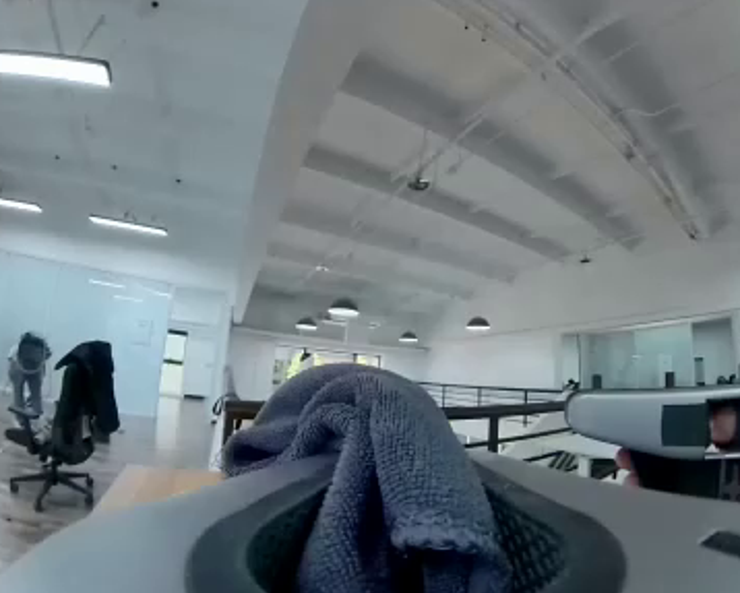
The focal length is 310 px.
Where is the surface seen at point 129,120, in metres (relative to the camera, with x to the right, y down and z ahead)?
(-2.713, -1.955, 2.796)

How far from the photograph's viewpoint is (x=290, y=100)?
1.07 meters

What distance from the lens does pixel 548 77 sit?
70.83 inches

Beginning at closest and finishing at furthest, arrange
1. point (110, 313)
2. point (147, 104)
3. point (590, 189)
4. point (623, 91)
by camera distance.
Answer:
point (623, 91)
point (147, 104)
point (590, 189)
point (110, 313)

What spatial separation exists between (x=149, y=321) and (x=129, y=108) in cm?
328.8

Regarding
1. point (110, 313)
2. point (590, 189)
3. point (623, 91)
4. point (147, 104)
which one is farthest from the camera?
point (110, 313)

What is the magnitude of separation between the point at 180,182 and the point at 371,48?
11.165 feet

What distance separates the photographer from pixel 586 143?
2.60m

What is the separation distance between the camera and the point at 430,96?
2.45 m

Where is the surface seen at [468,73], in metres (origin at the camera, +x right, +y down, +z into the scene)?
(0.761, -1.817, 2.142)

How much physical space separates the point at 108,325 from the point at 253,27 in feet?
15.20

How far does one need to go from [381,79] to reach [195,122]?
6.772ft

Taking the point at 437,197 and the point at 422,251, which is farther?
the point at 422,251

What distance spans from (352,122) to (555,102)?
195.6 centimetres

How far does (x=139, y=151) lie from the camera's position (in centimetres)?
333.2

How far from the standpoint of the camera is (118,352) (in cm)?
417.8

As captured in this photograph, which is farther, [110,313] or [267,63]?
[110,313]

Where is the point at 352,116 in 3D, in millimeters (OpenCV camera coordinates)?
(-197, -1811, 2909)

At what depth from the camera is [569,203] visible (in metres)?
3.51

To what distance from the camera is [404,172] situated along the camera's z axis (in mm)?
3782

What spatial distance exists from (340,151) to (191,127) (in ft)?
5.58

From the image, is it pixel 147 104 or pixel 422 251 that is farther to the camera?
pixel 422 251

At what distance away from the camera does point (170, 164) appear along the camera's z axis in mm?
3629
